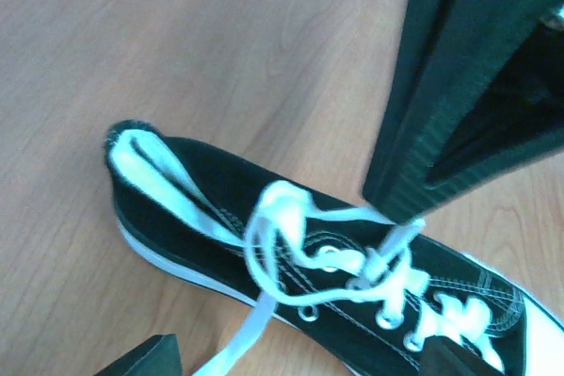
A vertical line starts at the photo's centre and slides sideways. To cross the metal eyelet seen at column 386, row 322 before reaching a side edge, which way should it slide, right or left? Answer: Right.
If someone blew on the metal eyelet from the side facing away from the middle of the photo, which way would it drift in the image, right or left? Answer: Left.
